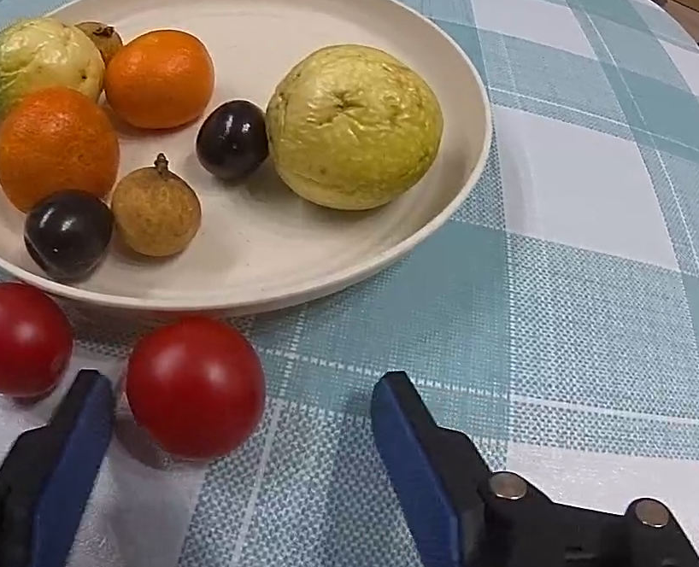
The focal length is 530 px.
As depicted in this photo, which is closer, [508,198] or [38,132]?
[38,132]

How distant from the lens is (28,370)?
10.2cm

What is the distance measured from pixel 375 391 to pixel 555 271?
0.271 feet

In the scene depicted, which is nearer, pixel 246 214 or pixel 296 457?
pixel 296 457

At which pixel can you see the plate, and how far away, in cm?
(288, 248), 15.1 cm

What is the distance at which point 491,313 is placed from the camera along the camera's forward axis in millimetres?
152

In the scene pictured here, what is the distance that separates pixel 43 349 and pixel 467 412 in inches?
4.18

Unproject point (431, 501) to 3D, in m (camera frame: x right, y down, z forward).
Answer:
(0.015, 0.037, 0.084)

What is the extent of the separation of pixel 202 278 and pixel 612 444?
12.6 centimetres

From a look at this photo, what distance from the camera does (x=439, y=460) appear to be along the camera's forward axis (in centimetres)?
8.9

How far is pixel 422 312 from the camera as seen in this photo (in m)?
0.149

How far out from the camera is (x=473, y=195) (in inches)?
7.07

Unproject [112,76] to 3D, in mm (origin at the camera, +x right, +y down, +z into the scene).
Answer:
(-78, -71, 155)

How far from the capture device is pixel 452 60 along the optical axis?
18.7cm

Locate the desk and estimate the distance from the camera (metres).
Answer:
(601, 263), 0.169 metres

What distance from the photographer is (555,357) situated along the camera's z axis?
0.477 feet

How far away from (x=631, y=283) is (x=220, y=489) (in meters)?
0.146

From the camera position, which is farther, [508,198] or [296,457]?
[508,198]

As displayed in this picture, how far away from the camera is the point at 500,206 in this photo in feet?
0.584
